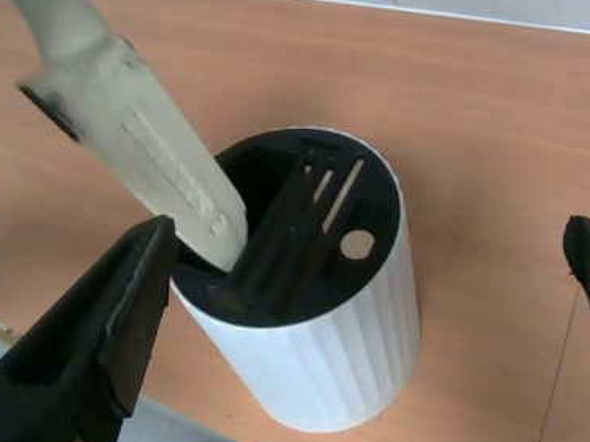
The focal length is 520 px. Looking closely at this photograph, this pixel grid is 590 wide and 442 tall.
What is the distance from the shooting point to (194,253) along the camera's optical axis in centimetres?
30.0

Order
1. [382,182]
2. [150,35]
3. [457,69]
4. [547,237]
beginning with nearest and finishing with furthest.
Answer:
[382,182], [547,237], [457,69], [150,35]

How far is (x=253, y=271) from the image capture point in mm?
298

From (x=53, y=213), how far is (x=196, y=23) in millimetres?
397

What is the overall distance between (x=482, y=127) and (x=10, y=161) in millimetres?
627

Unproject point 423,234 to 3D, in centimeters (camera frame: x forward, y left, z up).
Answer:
(50.9, -12.9, -1.4)

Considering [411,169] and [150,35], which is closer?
[411,169]

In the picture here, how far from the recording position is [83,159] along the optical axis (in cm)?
70.8

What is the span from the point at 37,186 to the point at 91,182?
0.256 feet

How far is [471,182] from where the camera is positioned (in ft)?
1.75

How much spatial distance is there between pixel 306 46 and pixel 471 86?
252 millimetres

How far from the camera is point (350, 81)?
68.0 centimetres

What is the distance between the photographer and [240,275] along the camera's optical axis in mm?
296

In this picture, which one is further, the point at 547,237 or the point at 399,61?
the point at 399,61

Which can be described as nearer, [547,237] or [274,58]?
[547,237]

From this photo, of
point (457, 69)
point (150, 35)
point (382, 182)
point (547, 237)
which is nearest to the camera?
point (382, 182)

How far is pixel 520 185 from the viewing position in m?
0.52

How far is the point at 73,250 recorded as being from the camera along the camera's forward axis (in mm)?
609

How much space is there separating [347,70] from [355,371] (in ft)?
1.53

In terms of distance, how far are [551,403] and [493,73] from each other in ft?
1.33

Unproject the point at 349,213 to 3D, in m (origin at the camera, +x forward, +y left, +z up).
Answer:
(0.309, -0.033, 0.004)

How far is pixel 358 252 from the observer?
0.971 ft

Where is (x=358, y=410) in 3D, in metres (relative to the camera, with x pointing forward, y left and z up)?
(0.389, -0.049, -0.146)
